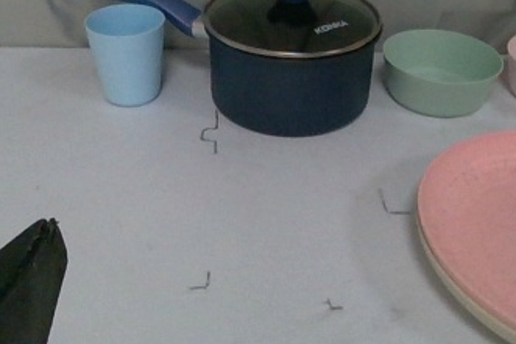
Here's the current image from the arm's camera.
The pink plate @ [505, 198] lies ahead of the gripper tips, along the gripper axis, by 30 cm.
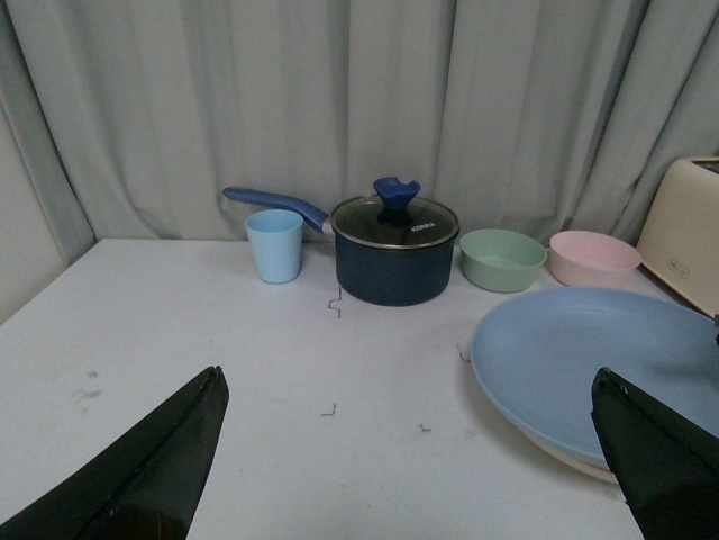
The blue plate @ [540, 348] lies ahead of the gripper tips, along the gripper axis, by 31 cm.
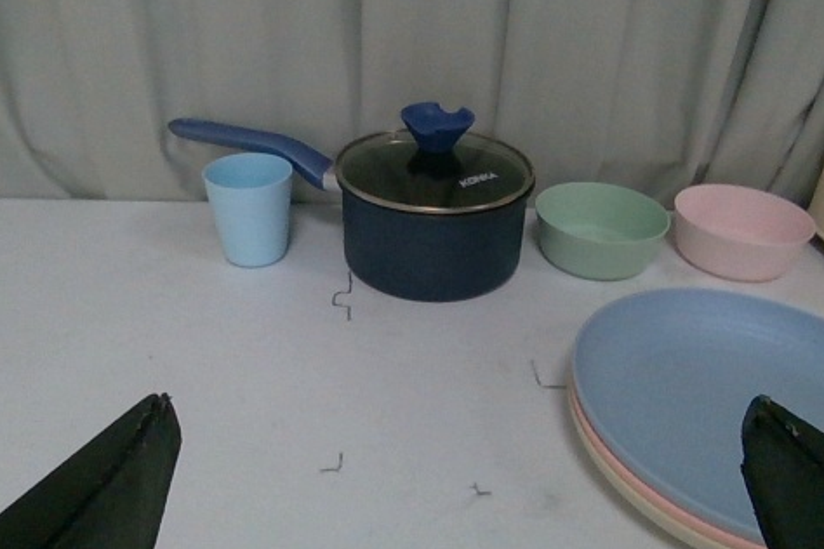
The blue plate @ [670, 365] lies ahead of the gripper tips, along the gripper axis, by 31 cm.
